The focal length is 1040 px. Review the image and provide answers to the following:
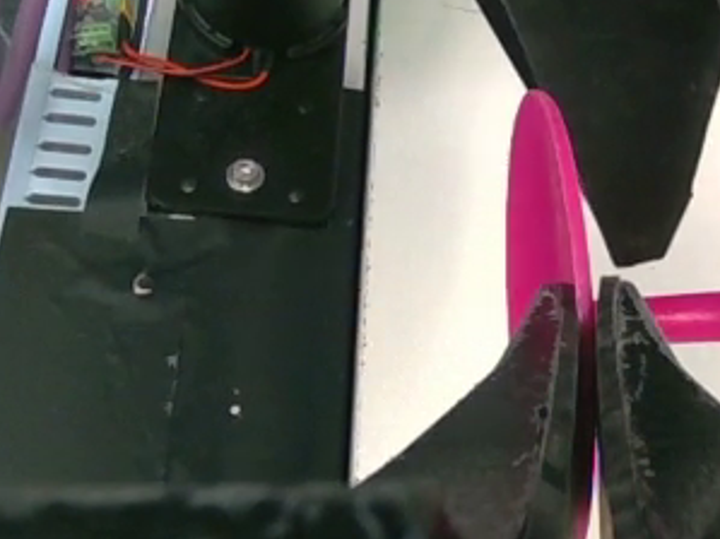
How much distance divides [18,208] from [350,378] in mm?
135

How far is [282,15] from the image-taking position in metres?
0.42

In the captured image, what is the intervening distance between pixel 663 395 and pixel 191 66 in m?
0.37

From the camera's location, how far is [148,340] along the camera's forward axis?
1.321 ft

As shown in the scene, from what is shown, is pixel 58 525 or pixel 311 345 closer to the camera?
pixel 58 525

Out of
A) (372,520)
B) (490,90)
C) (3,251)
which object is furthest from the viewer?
(490,90)

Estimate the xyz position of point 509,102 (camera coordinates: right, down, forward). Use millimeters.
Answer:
(67, -75, 459)

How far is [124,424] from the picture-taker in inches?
15.44

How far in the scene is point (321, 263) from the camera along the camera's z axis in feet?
1.39

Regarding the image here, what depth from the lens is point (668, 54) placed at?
0.22 m

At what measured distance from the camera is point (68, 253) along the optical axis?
410 mm

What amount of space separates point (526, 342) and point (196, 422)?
29.0 cm

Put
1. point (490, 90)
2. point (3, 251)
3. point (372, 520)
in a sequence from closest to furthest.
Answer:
1. point (372, 520)
2. point (3, 251)
3. point (490, 90)

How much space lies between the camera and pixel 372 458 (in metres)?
0.40

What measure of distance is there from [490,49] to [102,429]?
225 mm

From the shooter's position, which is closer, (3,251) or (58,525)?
(58,525)

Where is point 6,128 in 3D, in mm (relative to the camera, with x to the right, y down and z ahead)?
(-129, -54, 426)

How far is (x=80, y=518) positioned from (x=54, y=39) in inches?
16.89

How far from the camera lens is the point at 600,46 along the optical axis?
0.22 m

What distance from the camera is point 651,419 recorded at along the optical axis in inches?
3.65

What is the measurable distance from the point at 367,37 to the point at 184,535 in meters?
0.44

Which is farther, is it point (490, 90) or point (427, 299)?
point (490, 90)

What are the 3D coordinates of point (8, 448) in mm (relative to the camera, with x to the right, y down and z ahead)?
(-112, 58, 385)
